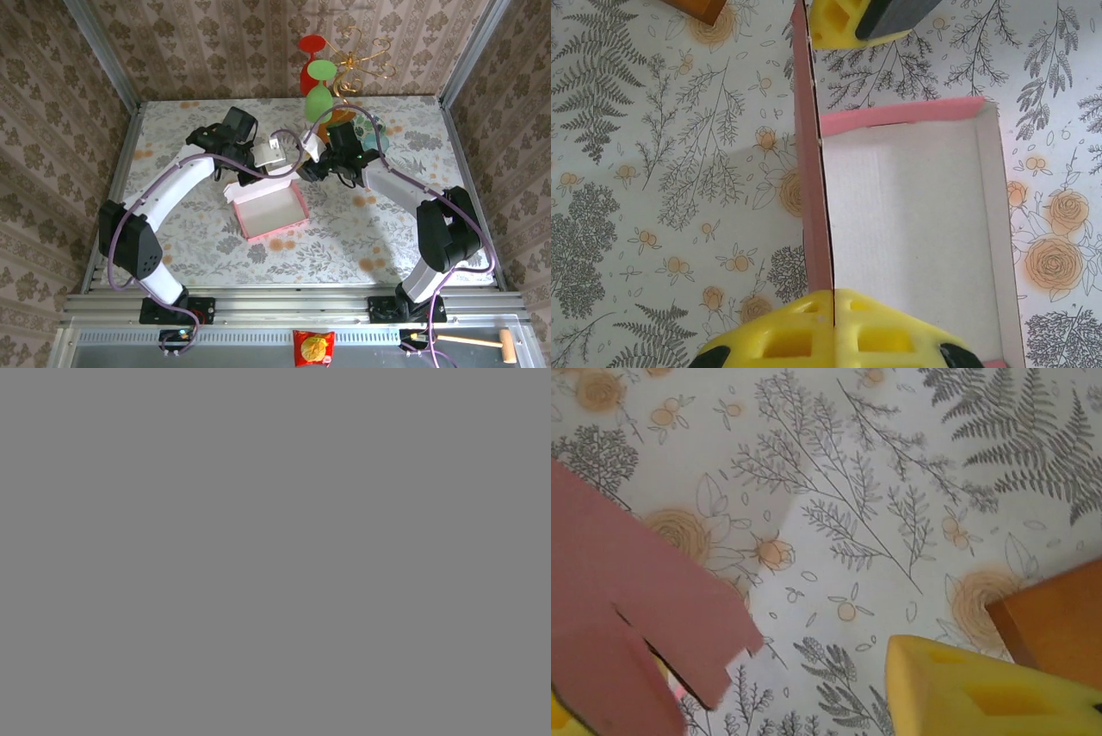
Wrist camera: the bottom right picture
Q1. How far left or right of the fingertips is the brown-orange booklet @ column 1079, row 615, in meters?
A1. I'd say 0.151 m right.

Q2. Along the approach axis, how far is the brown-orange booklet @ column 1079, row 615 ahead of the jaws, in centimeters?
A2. The brown-orange booklet @ column 1079, row 615 is 10.0 cm ahead.

